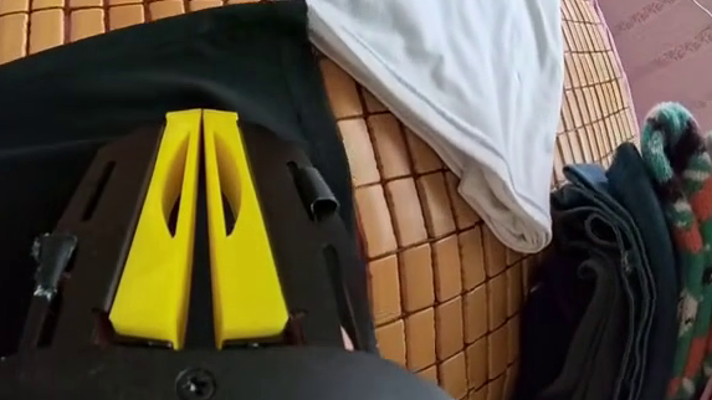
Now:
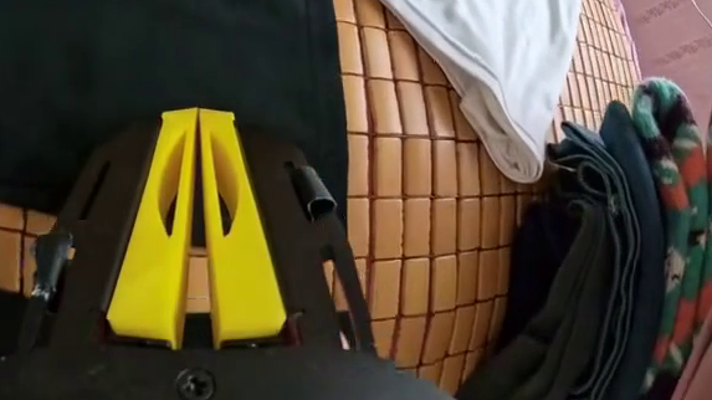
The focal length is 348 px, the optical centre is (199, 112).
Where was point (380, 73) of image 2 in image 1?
[366, 179]
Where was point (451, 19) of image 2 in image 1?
[440, 84]
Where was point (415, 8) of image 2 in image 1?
[397, 75]
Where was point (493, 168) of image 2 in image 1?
[498, 244]
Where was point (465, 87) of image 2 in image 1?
[463, 167]
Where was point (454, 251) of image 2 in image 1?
[461, 348]
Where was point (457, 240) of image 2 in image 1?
[464, 335]
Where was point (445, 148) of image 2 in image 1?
[446, 246]
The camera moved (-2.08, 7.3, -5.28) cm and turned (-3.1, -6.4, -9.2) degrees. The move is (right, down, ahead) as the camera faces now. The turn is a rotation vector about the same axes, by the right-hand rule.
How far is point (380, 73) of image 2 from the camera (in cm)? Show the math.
In image 1: (366, 179)
Lens distortion: too large to triangulate
Estimated depth ≈ 23.0 cm
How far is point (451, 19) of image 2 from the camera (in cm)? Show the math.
In image 1: (440, 84)
Lens distortion: too large to triangulate
Estimated depth ≈ 22.5 cm
